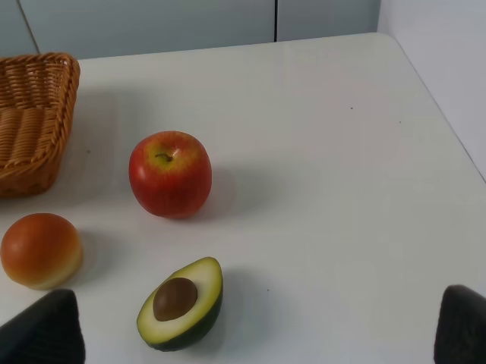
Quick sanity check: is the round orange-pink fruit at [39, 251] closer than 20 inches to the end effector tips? yes
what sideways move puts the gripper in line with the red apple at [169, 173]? It comes to 6.9 centimetres to the left.
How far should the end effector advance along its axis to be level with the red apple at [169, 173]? Still 28.9 centimetres.
